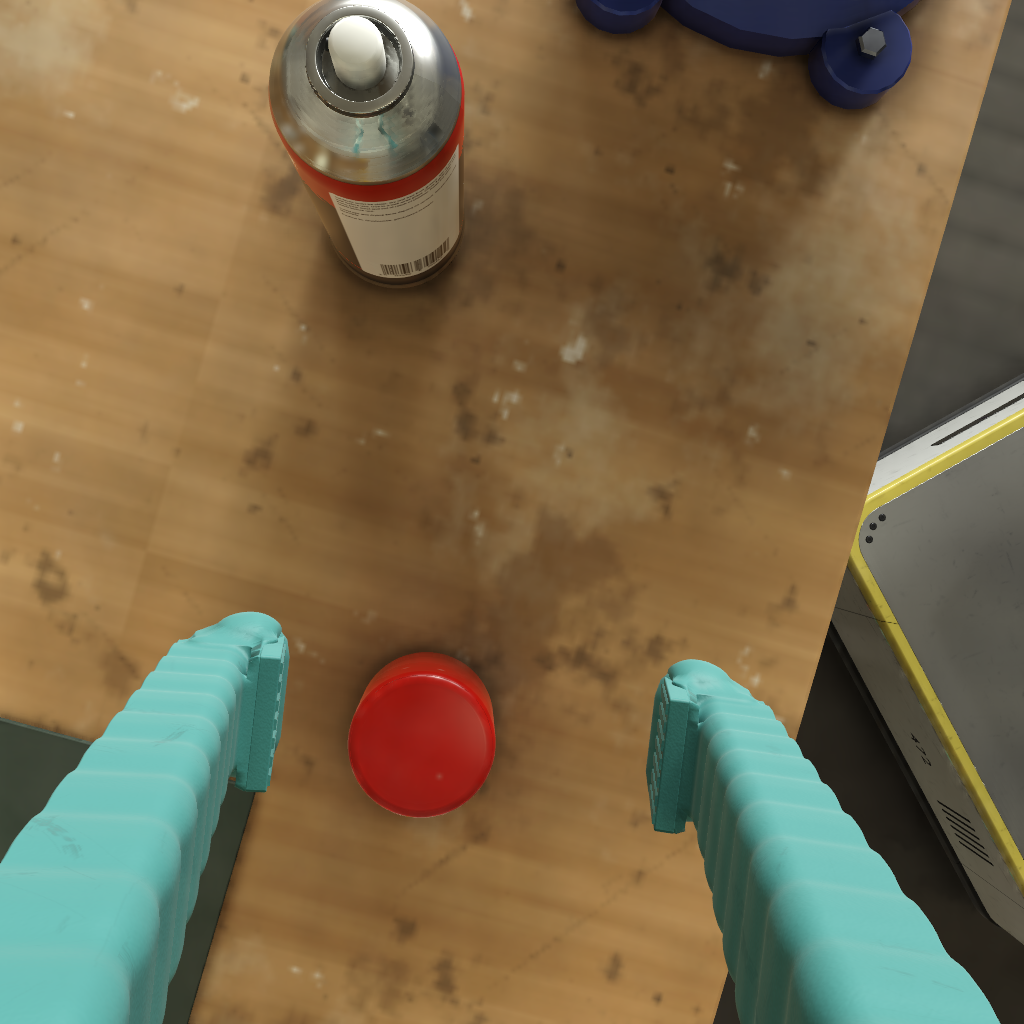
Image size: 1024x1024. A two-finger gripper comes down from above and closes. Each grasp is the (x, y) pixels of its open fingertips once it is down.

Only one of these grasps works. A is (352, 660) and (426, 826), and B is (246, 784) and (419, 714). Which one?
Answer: A

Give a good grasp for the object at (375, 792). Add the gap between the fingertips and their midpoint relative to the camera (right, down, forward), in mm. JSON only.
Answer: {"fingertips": [[333, 713], [515, 739]], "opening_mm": 85, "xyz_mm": [-40, 99, 438]}

